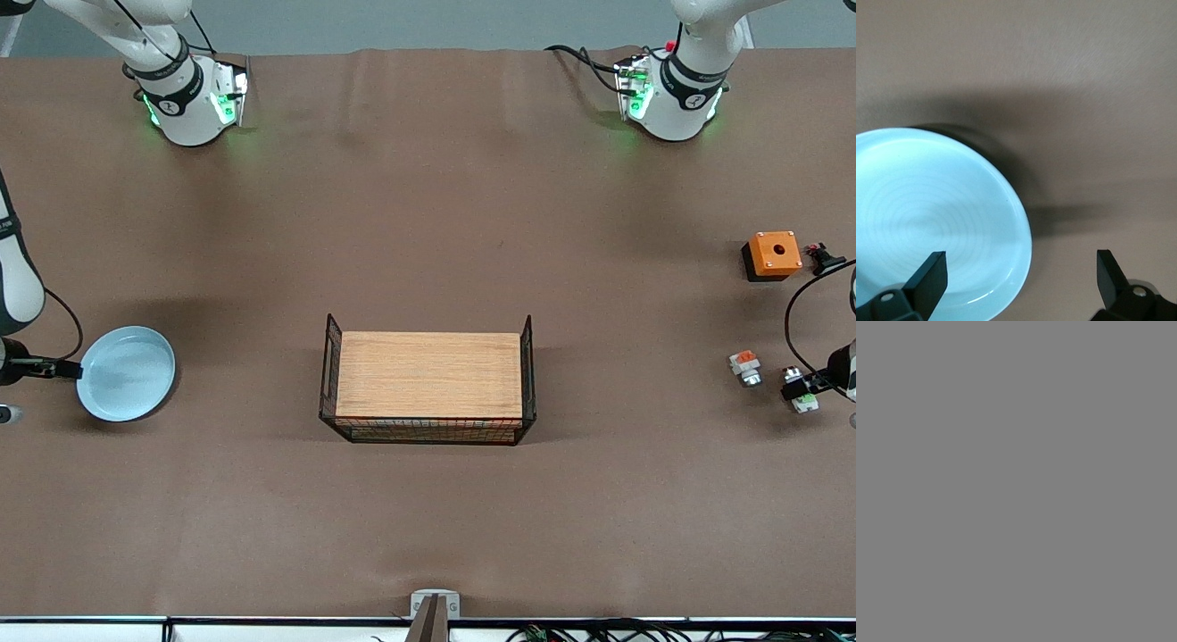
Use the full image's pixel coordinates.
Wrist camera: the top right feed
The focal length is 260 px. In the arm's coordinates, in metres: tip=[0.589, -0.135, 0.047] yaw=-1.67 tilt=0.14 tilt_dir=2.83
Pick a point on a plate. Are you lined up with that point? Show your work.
Plate: at (923, 221)
Spot straight below the gripper: (1026, 220)
Error right in the image ≈ -0.089 m
Error up in the image ≈ -0.004 m
Image right, in the arm's axes = (cos(yaw), sin(yaw)) = (cos(-1.67), sin(-1.67)) = (-0.099, -0.995)
Image up, in the arm's axes = (-sin(yaw), cos(yaw)) = (0.995, -0.099)
Move = error right · image right + error up · image up = -0.089 · (-0.099, -0.995) + (-0.004) · (0.995, -0.099) = (0.005, 0.089) m
Goal = tip + move = (0.589, -0.135) + (0.005, 0.089) = (0.594, -0.046) m
Length of the move = √(0.005² + 0.089²) = 0.089 m
Lined up (within 0.02 m)? 0.089 ≥ 0.02, so no
